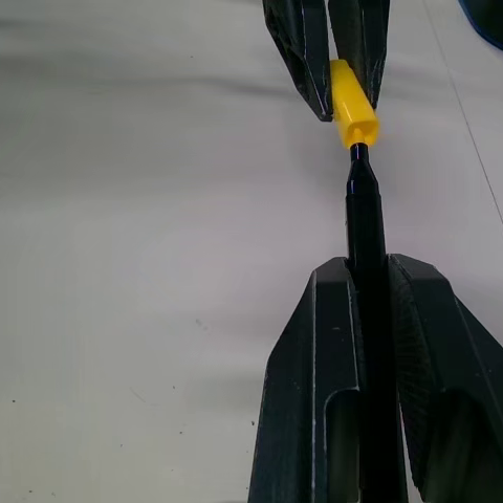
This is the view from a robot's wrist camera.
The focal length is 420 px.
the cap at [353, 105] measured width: 1.0 cm.
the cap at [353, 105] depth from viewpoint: 12.3 cm.
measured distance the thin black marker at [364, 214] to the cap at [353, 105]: 4.2 cm.
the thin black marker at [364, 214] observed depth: 9.9 cm.
